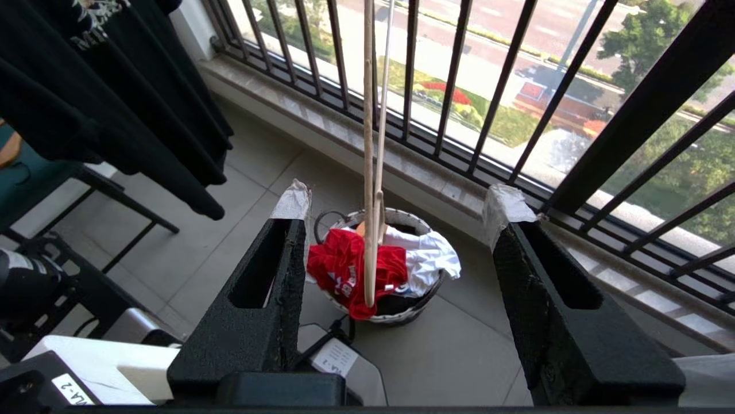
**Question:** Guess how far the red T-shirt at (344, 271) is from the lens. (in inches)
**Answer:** 40.1 in.

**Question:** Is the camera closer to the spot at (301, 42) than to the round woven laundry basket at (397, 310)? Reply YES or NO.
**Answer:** NO.

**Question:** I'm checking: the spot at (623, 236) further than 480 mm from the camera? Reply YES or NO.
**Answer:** YES.

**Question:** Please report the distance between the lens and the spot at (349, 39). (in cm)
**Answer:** 108.9 cm.

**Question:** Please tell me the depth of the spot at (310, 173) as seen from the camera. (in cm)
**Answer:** 163.1 cm.

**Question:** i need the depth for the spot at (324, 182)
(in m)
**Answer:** 1.607 m.

